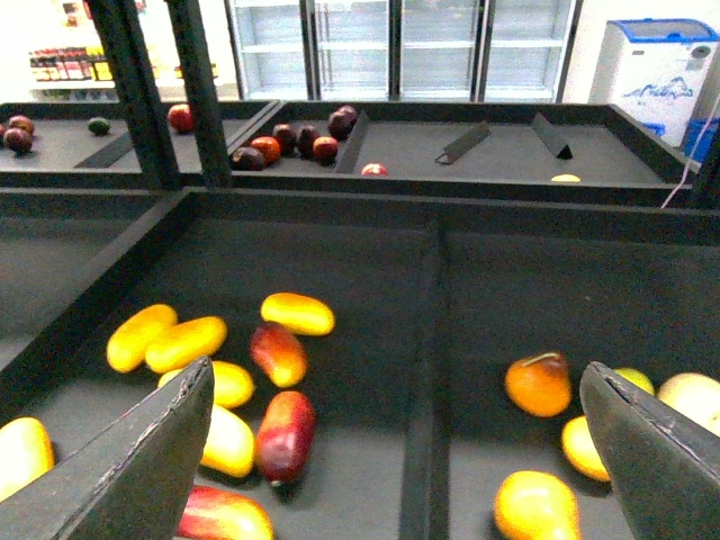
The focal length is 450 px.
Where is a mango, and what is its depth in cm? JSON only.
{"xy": [181, 343], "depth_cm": 63.2}
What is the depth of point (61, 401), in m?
0.602
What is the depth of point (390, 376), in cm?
62.3
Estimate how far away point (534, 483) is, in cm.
42.3
